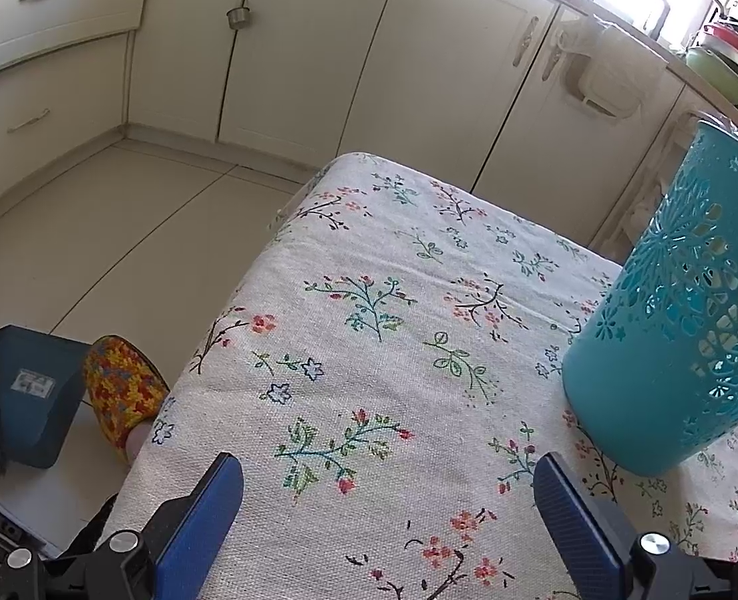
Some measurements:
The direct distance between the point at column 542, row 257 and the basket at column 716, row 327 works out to 19 cm.
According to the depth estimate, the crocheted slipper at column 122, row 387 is 43 cm from the camera.
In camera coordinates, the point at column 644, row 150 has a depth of 83 cm.
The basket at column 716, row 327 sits 12 cm from the camera.
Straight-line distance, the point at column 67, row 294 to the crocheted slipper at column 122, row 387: 39 cm.
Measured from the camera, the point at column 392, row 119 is 98 cm away.
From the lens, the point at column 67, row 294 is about 66 cm away.
